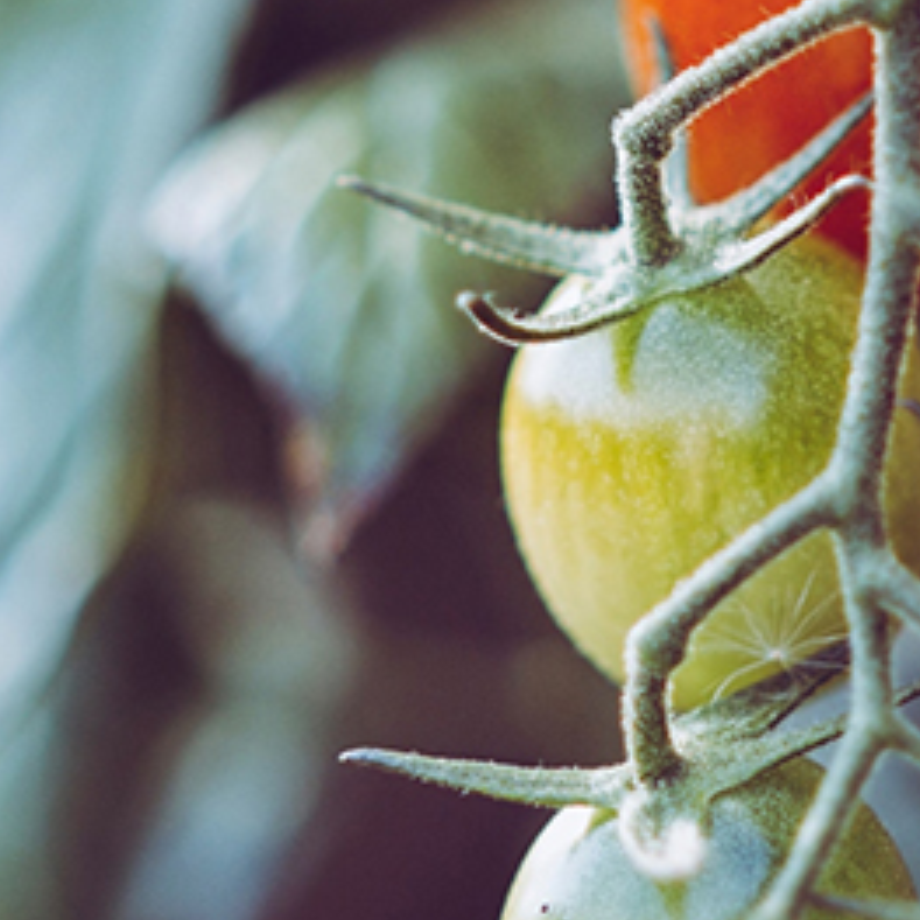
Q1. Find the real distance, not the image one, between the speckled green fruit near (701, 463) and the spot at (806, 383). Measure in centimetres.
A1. The distance is about 0.8 centimetres.

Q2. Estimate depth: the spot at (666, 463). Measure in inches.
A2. Depth: 7.1 inches.

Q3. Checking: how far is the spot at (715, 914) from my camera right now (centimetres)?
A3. The depth is 17.1 centimetres.

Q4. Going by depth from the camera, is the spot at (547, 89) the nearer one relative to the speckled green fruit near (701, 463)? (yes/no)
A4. No.

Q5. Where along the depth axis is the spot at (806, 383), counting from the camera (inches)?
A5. 7.1 inches or so.

